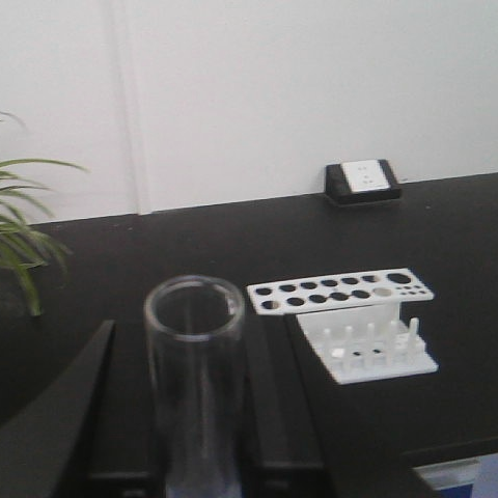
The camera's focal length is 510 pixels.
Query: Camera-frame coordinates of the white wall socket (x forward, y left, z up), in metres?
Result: (1.160, -0.379, 0.116)
